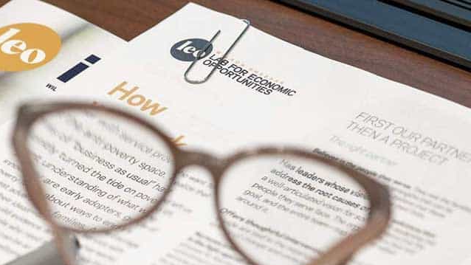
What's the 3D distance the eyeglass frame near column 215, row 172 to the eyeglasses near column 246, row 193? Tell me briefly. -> approx 3.9 cm
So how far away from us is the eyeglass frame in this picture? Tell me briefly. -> Looks like 51.5 cm.
